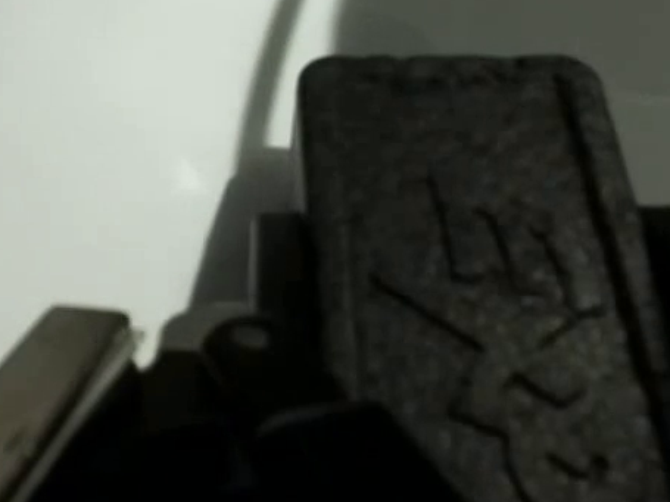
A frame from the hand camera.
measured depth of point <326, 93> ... 0.17 m.
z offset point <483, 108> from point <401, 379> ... 0.03 m.
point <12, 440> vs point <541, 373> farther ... Point <541, 373>.
